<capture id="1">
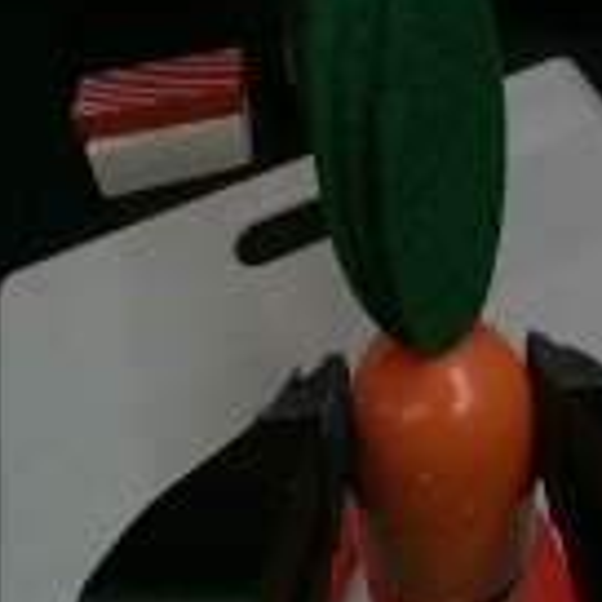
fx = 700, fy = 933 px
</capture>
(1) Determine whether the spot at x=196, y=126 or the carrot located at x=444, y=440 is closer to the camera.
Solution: Should be the carrot located at x=444, y=440.
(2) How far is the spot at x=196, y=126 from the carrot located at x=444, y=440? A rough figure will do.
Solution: It comes to 22 cm.
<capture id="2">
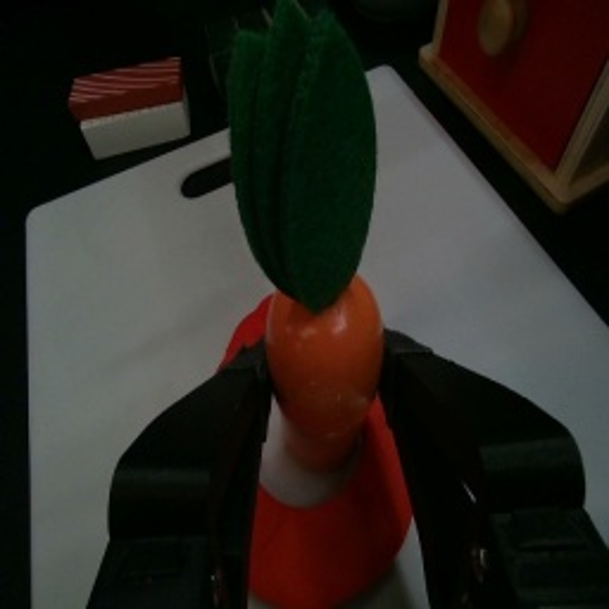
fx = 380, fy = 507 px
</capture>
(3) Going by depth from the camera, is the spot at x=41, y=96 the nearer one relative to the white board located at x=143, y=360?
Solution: No
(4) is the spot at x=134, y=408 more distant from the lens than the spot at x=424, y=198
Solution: No
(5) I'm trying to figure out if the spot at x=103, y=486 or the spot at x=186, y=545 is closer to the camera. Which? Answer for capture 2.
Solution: The spot at x=186, y=545 is closest.
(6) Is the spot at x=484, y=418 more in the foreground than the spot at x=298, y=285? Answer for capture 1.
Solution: Yes
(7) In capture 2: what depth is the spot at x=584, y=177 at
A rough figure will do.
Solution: Depth: 21 cm.
